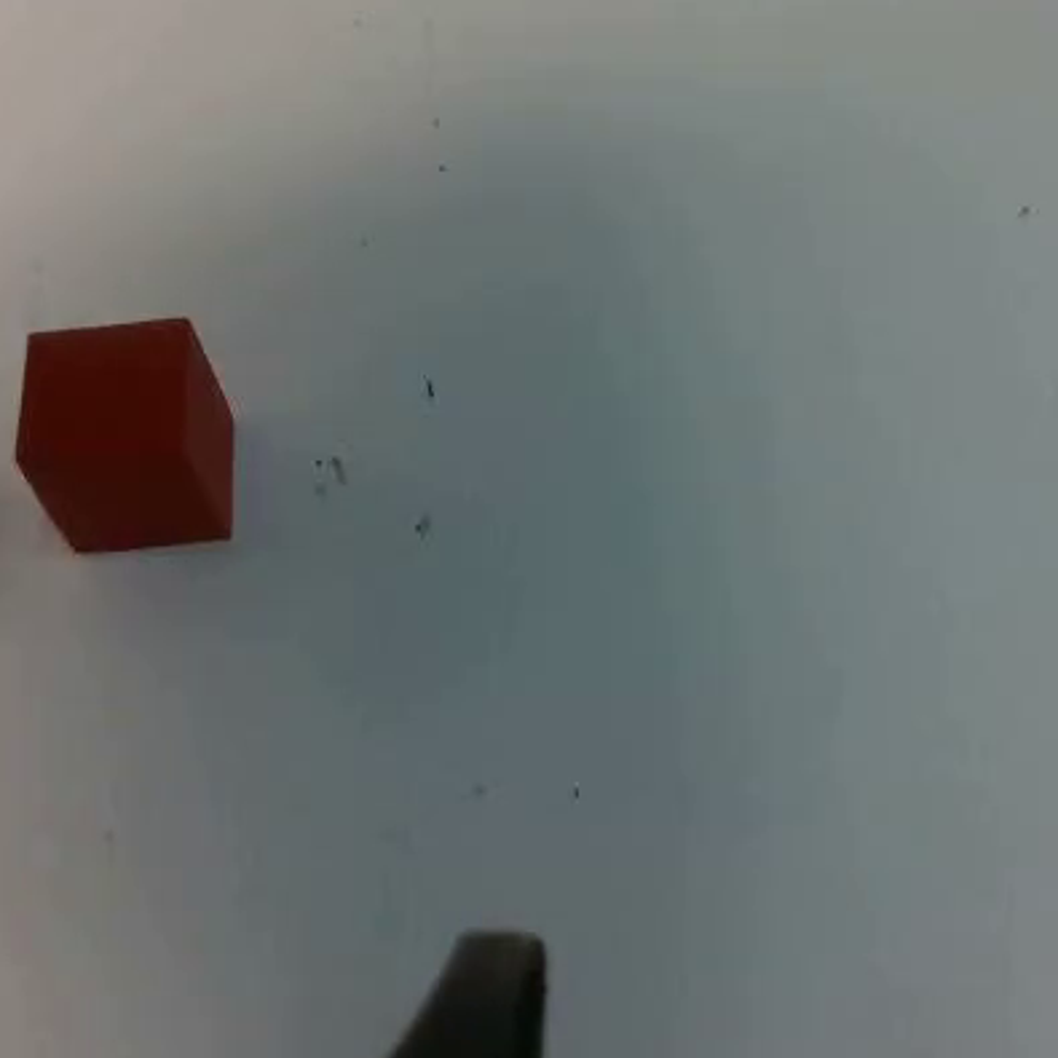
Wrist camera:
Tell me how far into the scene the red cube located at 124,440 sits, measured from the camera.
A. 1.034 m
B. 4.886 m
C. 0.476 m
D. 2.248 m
C
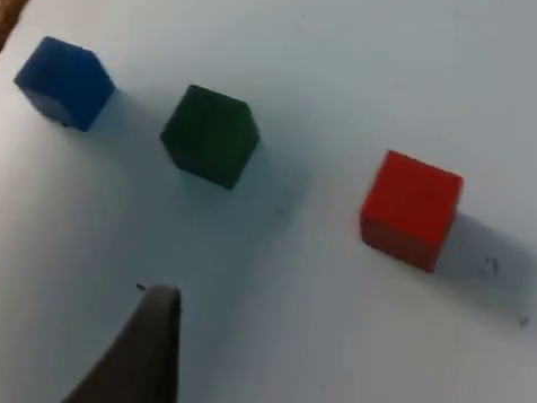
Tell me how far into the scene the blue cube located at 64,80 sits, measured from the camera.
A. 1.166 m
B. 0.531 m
B
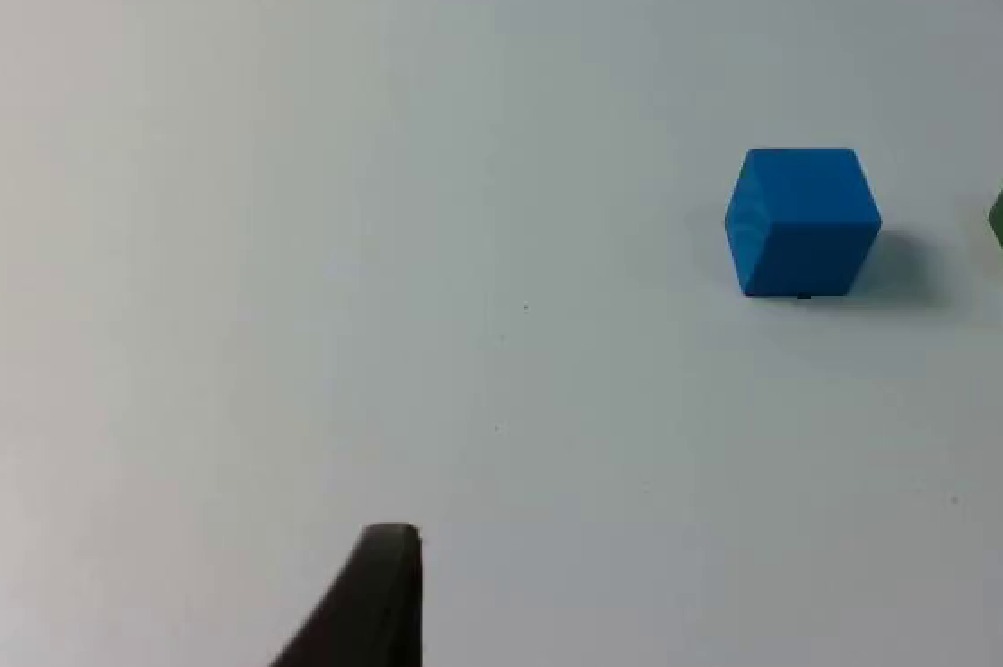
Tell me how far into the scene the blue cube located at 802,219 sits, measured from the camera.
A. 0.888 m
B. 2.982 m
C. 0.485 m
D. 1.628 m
C
